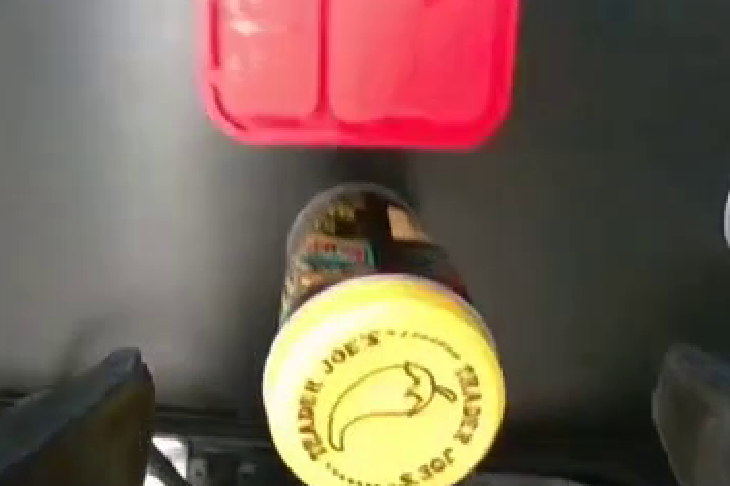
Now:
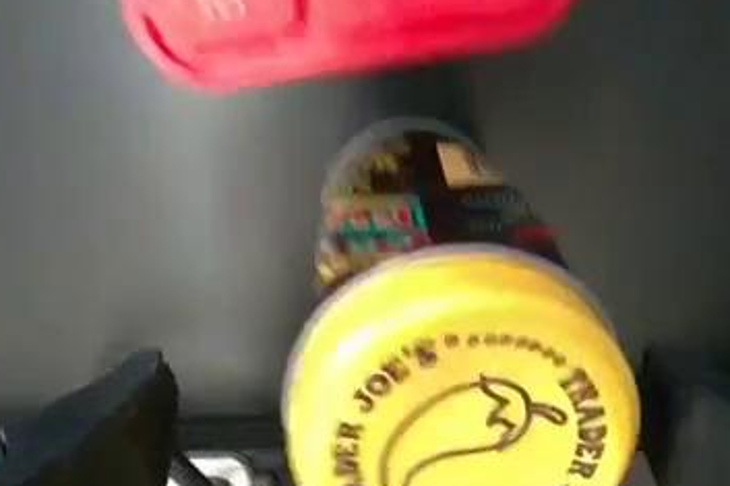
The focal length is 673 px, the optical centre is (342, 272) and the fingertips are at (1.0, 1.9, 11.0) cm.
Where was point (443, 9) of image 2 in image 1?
[416, 117]
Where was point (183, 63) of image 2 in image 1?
[232, 121]
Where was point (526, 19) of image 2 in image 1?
[469, 133]
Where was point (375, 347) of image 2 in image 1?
[340, 331]
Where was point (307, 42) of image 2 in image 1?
[320, 124]
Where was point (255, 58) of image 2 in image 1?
[281, 128]
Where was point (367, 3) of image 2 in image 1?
[367, 106]
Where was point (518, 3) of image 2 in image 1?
[464, 121]
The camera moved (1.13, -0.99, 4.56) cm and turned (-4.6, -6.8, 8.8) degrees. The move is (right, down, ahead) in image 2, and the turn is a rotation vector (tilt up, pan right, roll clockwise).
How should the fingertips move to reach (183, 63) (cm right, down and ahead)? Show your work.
Match in image 1: (232, 121)
Lens distortion: small
Without the rotation = (232, 121) rotated by (4.6, 6.8, -8.8) degrees = (285, 79)
Parallax in x = 285 - 183 = 102 px
Pixels from centre = 285 - 342 = -57 px
Depth = (focal length * move right - pixels from centre * move ahead) / parallax = (673 * 1.13 - (-57) * 4.56) / 102 = (760.49 - (-259.92)) / 102 = 1020.41 / 102 = 10.0 cm
Right of the camera = (x - centre x) * depth / focal length = (183 - 342) * 10.0 / 673 = -2.4 cm
Down from the camera = (y - centre y) * depth / focal length = (63 - 272) * 10.0 / 673 = -3.1 cm
From the fingertips = (right, down, depth) - fingertips = (-2.4, -3.1, 10.0) - (1.0, 1.9, 11.0) = (-3.4, -5.0, -1.0) cm
Between the fingers? no
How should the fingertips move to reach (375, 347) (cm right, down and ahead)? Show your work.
Match in image 1: (340, 331)
Lens distortion: small
Without the rotation = (340, 331) rotated by (4.6, 6.8, -8.8) degrees = (425, 271)
Parallax in y = 271 - 347 = -76 px
Pixels from centre = 271 - 272 = -1 px
Depth = (focal length * move down - pixels from centre * move ahead) / parallax = (673 * (-0.99) - (-1) * 4.56) / (-76) = (-666.27 - (-4.56)) / (-76) = -661.71 / (-76) = 8.7 cm
Right of the camera = (x - centre x) * depth / focal length = (375 - 342) * 8.7 / 673 = 0.4 cm
Down from the camera = (y - centre y) * depth / focal length = (347 - 272) * 8.7 / 673 = 1.0 cm
From the fingertips = (right, down, depth) - fingertips = (0.4, 1.0, 8.7) - (1.0, 1.9, 11.0) = (-0.6, -0.9, -2.3) cm
Between the fingers? maybe
